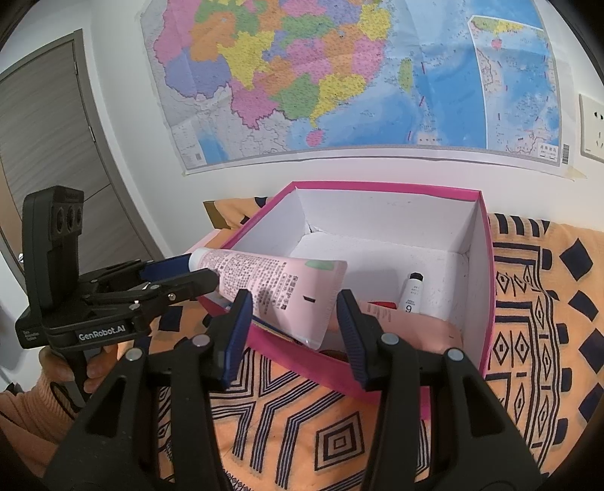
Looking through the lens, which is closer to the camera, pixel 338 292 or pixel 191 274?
pixel 338 292

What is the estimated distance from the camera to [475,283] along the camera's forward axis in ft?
0.618

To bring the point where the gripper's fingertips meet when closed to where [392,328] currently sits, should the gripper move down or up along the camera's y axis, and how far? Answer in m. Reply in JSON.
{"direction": "down", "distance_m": 0.047}

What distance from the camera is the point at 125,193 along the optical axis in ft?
3.574

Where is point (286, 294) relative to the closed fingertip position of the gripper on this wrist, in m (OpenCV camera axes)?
(-0.005, -0.003, 0.003)

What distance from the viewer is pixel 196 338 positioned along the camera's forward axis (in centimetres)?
7.5

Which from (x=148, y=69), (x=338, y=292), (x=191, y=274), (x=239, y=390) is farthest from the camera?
(x=148, y=69)

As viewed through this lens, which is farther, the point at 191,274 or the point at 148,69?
the point at 148,69

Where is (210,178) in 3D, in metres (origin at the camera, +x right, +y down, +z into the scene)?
(-0.236, -0.166, 0.620)

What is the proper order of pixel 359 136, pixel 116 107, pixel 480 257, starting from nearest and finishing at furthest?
pixel 480 257 → pixel 359 136 → pixel 116 107

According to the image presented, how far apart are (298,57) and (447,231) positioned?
1.123 feet

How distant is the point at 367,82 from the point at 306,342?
1.055ft

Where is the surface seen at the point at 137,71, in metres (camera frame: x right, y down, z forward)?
(-0.547, -0.582, 0.520)

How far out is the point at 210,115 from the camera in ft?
1.536

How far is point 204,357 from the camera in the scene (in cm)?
6.9

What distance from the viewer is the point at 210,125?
49.0cm

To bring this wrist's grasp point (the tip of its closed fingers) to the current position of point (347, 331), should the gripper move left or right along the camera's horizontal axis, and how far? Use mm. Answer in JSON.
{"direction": "right", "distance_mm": 22}

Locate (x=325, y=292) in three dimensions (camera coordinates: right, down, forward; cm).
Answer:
(1.8, 3.0, 12.5)

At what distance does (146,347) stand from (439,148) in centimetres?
54.1

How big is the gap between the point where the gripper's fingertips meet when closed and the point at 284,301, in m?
0.007

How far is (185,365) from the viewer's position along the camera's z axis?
61 millimetres

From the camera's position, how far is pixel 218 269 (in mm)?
169

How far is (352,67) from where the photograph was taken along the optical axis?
256 millimetres

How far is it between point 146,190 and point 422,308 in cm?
126.9

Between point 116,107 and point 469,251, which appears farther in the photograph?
point 116,107

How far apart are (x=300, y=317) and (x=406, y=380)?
0.251 feet

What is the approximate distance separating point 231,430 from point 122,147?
1362 millimetres
